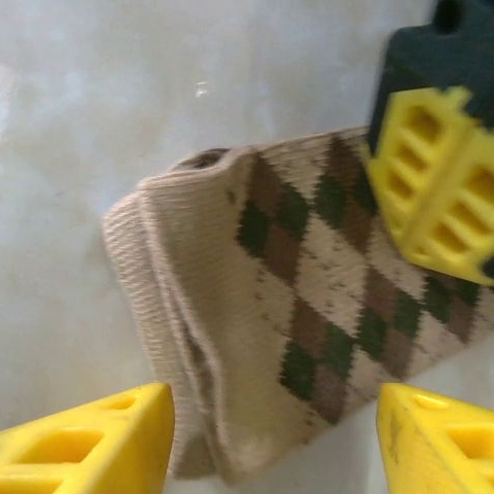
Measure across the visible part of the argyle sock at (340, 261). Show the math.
Real size ≈ 8.6 cm
Edges: (275, 144), (406, 380)
Size in the image = √((406 − 275)² + (380 − 144)²) = 270 px
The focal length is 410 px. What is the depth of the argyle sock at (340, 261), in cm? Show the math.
Depth = focal length × real size ÷ size in the image = 410 × 8.6 ÷ 270 = 13.1 cm
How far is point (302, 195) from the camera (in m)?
0.121
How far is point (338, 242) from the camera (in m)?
0.125
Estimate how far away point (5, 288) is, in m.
0.098
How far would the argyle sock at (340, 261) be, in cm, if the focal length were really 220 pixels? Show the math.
Depth = focal length × real size ÷ size in the image = 220 × 8.6 ÷ 270 = 7.0 cm
